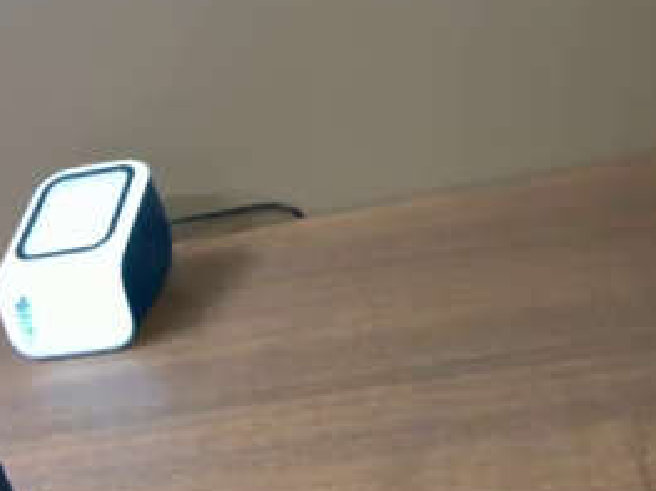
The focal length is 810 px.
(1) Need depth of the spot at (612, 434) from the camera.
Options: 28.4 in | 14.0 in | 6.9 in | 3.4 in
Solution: 14.0 in
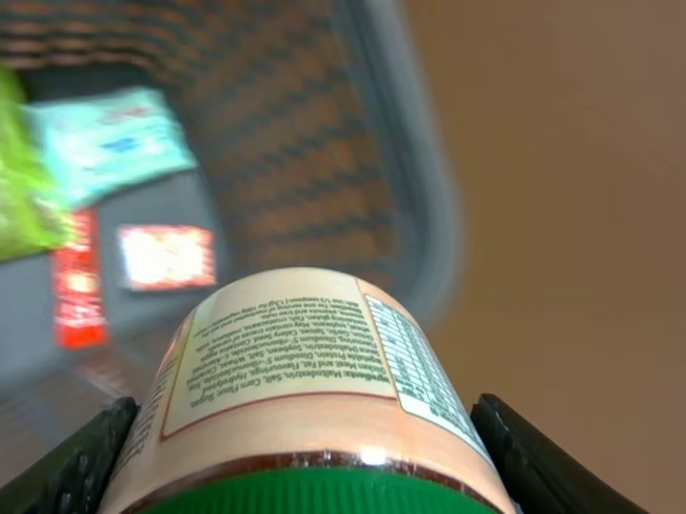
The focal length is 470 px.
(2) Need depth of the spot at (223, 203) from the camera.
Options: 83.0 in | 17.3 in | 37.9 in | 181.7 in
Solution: 17.3 in
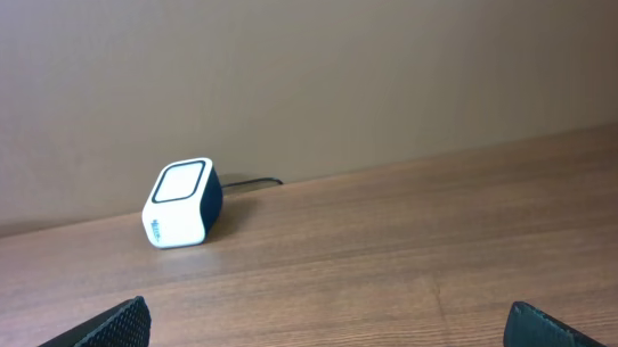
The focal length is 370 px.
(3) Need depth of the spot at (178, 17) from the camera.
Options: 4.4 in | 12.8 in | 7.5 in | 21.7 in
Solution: 21.7 in
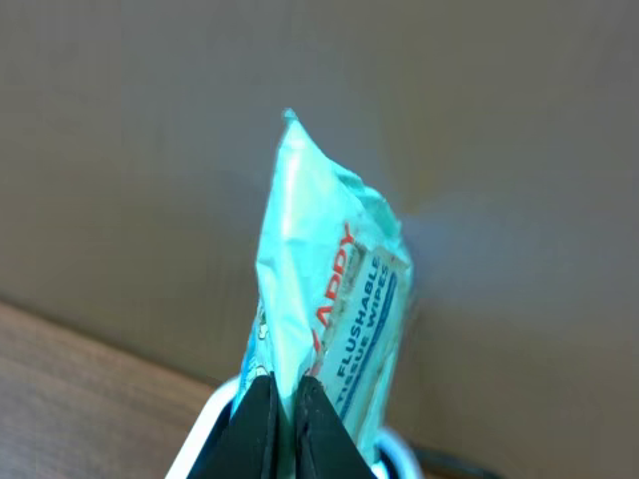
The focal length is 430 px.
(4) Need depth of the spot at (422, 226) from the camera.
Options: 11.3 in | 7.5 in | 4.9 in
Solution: 7.5 in
